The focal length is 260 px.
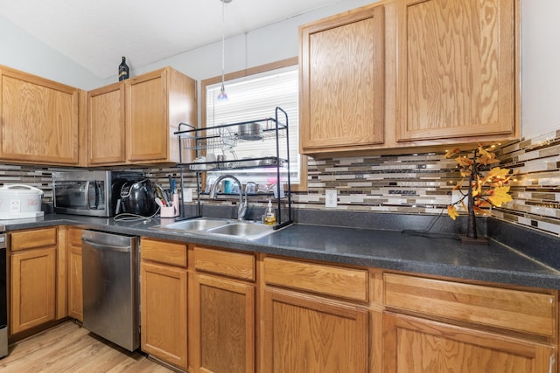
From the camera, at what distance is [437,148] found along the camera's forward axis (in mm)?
1389

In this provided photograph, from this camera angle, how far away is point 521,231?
1054 mm

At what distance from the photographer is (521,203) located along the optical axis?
109cm

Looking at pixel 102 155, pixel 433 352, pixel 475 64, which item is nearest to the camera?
pixel 433 352

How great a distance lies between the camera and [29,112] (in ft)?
7.11

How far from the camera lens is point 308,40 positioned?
58.6 inches

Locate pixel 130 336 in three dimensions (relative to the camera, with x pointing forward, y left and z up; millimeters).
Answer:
(1635, 927, -935)

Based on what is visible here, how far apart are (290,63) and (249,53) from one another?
399 mm

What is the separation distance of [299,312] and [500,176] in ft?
3.44

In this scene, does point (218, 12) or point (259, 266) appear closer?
point (259, 266)

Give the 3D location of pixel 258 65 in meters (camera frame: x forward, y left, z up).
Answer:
(2.03, 0.17, 0.93)

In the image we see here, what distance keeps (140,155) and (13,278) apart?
118cm

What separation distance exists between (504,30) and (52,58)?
3.48 meters

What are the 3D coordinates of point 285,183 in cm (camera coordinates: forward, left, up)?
(191, -4, 2)

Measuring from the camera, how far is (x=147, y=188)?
2266 millimetres

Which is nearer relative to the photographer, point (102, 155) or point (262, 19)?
point (262, 19)

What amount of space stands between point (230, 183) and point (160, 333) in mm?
1069

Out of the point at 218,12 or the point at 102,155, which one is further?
the point at 102,155

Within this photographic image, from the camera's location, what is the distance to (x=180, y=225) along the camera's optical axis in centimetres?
190

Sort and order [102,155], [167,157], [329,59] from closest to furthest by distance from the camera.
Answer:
[329,59] < [167,157] < [102,155]

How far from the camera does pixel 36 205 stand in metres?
2.18

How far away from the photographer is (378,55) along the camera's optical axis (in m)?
1.31

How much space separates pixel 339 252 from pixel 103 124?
2.38 metres
